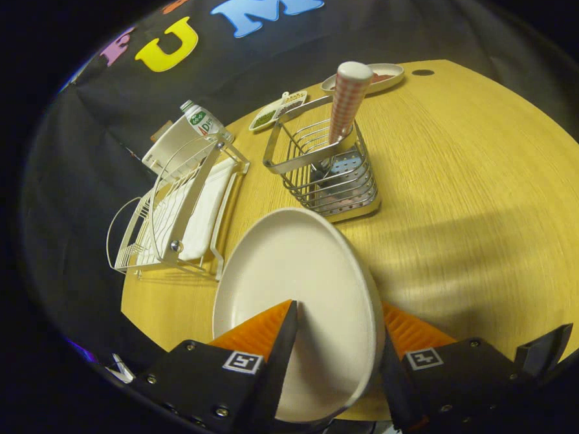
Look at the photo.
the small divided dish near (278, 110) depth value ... 18.7 inches
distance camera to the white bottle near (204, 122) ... 18.4 inches
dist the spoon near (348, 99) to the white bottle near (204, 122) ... 20.0 inches
